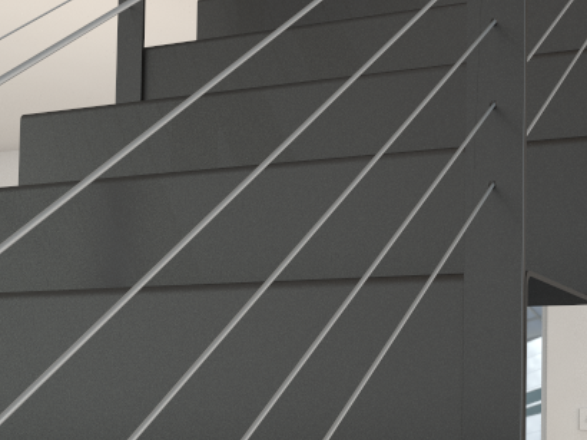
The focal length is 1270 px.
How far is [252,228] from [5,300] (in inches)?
11.9

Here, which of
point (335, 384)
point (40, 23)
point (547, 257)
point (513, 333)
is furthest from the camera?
point (40, 23)

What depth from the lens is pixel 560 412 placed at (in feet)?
13.7

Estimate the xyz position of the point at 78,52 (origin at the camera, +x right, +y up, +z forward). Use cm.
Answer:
(-67, 51, 403)

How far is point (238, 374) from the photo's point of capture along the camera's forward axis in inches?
44.2

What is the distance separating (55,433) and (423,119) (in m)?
0.66

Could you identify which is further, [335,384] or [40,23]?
[40,23]

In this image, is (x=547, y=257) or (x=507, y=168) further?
(x=547, y=257)

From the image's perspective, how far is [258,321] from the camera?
1.12m

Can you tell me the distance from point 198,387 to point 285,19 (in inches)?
50.4

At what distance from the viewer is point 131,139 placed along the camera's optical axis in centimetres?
182

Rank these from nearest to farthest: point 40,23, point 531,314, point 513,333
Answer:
1. point 513,333
2. point 40,23
3. point 531,314

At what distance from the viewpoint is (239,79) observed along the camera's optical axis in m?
2.05

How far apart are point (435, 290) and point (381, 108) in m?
0.63

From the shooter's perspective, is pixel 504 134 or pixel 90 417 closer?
pixel 504 134

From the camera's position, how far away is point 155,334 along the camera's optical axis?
3.84 ft

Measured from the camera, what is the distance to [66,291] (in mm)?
1226

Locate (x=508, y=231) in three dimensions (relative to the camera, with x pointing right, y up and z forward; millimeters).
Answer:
(173, -10, 1023)

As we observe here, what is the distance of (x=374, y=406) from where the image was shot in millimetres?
1059

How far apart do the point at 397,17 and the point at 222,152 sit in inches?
14.8

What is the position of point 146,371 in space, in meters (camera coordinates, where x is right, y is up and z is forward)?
(-0.14, -0.14, 1.17)

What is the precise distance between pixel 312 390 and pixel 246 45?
1054 mm

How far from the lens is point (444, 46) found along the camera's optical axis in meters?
1.90
